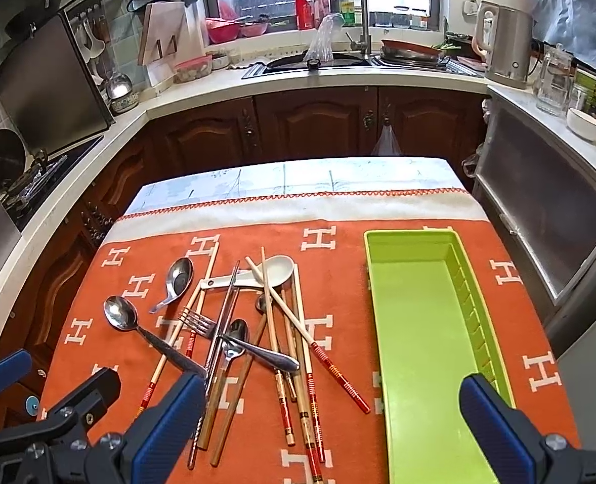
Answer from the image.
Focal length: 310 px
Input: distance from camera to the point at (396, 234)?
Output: 35.9 centimetres
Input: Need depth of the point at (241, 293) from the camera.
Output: 37.9 centimetres
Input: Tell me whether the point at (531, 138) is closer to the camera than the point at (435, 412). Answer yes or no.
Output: No
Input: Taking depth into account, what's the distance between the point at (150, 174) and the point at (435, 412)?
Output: 98.6 centimetres
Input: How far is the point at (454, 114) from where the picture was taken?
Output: 85.8 centimetres
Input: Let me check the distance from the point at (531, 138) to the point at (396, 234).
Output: 60.8 centimetres
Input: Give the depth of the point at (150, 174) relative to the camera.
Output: 90.9 centimetres
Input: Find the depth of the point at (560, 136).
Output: 47.4 centimetres
